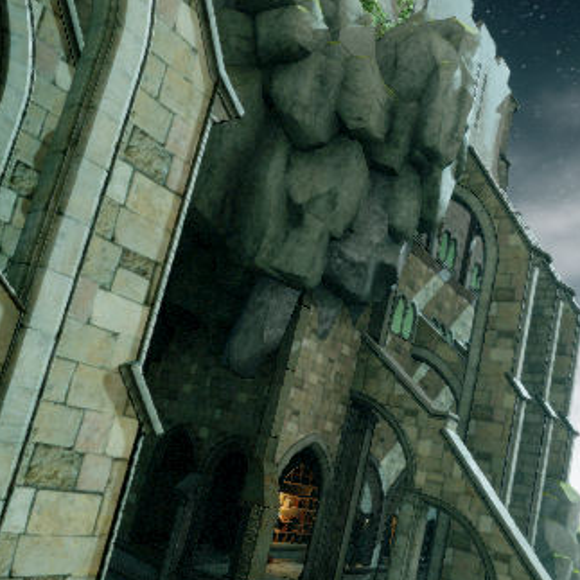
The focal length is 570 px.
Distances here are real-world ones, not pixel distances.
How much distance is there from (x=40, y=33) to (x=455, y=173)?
15.3m

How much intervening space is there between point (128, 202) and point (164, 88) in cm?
215

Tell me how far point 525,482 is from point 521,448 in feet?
5.23

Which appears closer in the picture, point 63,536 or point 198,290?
point 63,536

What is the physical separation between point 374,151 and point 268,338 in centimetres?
780

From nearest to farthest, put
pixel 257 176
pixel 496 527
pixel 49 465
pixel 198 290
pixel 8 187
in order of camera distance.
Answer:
pixel 49 465
pixel 8 187
pixel 496 527
pixel 257 176
pixel 198 290

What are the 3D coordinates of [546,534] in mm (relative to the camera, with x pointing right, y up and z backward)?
(12464, -11818, -25811)

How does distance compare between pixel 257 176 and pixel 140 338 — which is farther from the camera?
pixel 257 176

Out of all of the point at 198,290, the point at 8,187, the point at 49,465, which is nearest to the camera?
the point at 49,465

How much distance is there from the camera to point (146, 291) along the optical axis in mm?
10221

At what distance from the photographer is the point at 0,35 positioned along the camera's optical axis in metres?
12.9

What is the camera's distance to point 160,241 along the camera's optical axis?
10463 mm

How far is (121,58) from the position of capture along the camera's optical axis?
32.5 feet

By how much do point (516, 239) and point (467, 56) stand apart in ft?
25.7

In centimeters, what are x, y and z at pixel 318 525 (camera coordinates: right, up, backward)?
(118, -932, -2169)

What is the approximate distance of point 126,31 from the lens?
9994 mm

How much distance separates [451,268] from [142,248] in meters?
23.1

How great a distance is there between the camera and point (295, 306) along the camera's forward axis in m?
21.2

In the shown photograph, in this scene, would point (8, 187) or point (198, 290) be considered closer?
point (8, 187)

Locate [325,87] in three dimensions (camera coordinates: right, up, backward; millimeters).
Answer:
(1333, 6831, -20667)

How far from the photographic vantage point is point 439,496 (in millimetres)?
19139

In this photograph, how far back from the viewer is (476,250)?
3316 centimetres

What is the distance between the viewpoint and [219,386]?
22.3 metres
